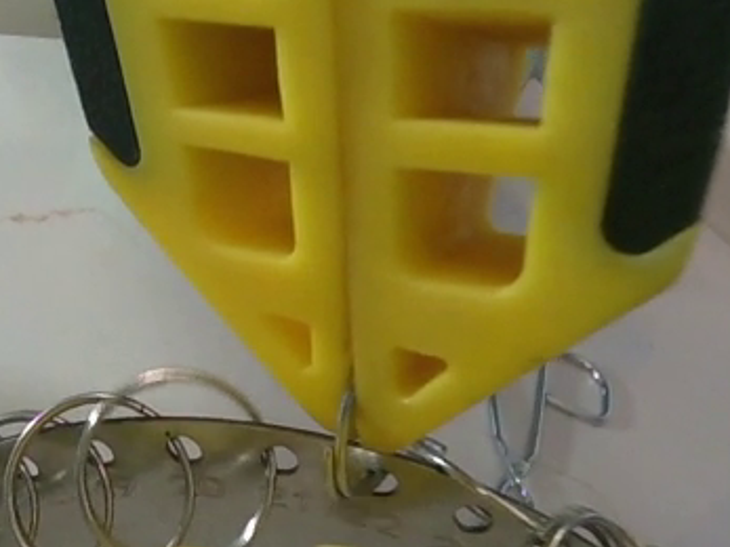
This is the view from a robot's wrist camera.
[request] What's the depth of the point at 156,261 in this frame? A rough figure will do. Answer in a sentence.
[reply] The point at 156,261 sits about 40cm away.
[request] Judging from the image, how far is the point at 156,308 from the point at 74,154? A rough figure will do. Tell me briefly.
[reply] Somewhere around 13cm.
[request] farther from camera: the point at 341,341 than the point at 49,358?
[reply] No
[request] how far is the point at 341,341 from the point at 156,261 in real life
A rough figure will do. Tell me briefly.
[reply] approx 34cm
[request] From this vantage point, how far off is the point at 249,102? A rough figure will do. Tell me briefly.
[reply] Close to 7cm.
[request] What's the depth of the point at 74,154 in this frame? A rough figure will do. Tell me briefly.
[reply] About 44cm.
